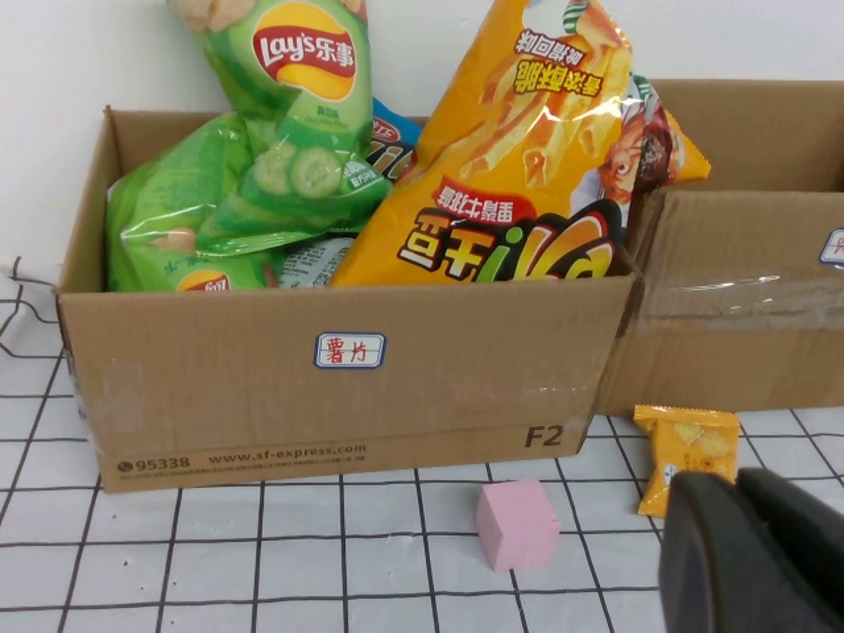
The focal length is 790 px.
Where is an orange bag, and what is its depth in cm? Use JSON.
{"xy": [543, 137], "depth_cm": 43.9}
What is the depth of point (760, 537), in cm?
9.0
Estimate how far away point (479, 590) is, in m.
0.486
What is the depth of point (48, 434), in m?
0.534
